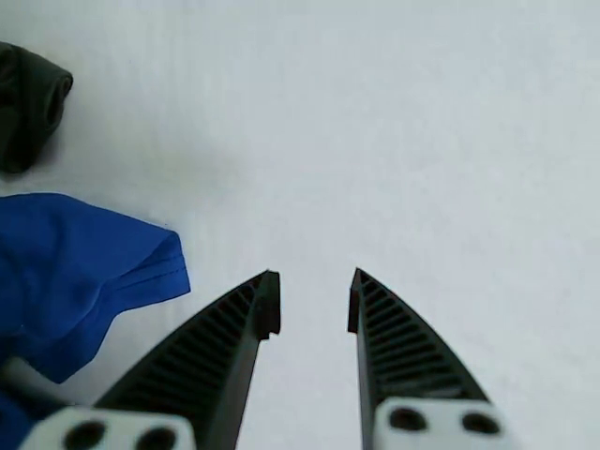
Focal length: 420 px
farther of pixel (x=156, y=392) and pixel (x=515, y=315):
Pixel (x=515, y=315)
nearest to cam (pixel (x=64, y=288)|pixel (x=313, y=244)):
Pixel (x=64, y=288)
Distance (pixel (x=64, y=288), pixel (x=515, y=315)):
20 cm
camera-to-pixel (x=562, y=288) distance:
19 cm
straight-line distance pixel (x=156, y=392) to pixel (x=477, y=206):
16 cm
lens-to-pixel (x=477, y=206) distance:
19 cm
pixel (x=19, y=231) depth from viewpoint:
17 cm
